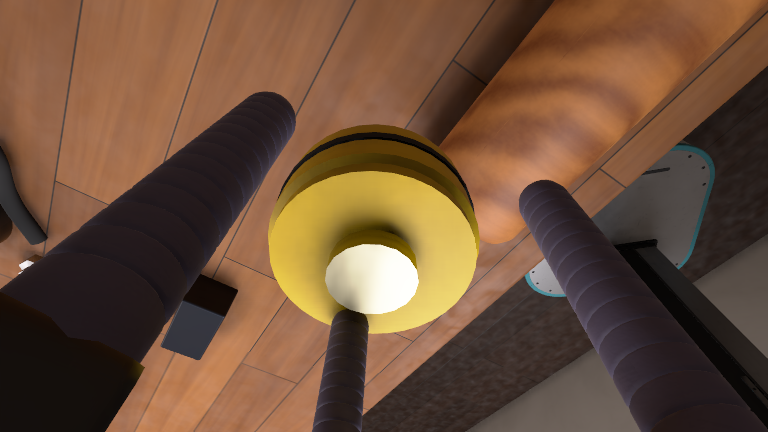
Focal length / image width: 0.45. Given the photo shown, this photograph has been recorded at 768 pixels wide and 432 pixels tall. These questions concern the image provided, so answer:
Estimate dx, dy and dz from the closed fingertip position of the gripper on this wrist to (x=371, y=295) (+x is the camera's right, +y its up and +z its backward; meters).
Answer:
(-0.007, -0.031, -0.002)

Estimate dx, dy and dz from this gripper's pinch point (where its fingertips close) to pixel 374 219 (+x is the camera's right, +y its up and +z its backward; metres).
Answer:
(-0.005, -0.001, 0.006)

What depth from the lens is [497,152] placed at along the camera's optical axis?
0.28 m

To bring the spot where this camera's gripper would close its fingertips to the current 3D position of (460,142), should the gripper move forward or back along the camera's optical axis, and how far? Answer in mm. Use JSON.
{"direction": "forward", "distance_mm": 158}

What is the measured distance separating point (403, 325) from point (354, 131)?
90 millimetres

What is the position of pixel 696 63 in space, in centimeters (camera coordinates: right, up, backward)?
(20.8, 10.2, -24.0)

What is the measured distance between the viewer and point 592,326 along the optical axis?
0.08 meters

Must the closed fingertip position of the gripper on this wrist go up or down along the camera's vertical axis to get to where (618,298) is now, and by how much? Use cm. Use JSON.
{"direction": "down", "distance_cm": 1.7}

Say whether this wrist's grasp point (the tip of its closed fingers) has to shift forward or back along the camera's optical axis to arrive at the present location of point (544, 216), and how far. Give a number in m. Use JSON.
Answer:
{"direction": "back", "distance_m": 0.030}

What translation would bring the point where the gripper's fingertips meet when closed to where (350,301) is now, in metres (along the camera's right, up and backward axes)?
(-0.015, -0.034, -0.004)

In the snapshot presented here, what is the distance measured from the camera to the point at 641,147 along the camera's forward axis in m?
0.38

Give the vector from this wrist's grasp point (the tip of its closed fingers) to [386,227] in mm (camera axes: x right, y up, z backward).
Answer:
(-1, -4, 4)

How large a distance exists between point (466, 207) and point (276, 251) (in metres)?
0.08

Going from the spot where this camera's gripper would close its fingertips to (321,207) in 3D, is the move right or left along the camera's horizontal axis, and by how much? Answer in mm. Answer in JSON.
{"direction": "left", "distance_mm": 25}

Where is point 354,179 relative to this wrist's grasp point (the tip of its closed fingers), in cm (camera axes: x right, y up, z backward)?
(-1.2, 1.3, 1.4)

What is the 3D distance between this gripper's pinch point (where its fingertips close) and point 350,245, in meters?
0.02

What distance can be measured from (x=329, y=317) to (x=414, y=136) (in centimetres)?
9.0

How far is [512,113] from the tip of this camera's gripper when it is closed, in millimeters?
175

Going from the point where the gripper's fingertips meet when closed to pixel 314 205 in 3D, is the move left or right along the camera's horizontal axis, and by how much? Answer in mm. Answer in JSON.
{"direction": "left", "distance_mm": 27}

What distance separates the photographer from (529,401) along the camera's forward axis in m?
1.90
